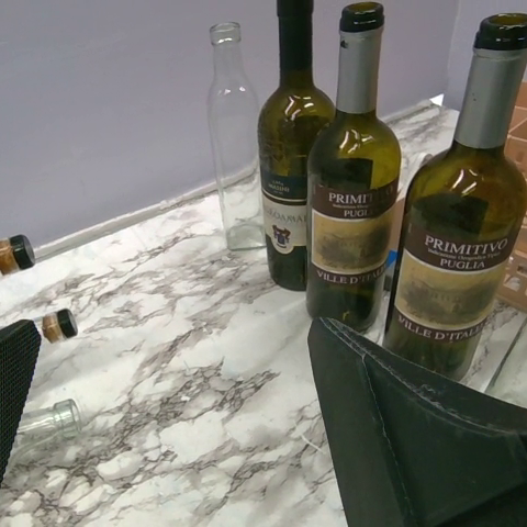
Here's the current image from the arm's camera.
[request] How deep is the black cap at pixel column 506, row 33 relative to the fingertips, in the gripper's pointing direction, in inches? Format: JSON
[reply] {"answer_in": 6.7}
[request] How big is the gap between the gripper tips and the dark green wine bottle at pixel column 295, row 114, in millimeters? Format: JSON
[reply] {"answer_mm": 320}
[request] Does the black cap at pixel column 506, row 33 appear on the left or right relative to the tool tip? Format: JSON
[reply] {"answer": "right"}
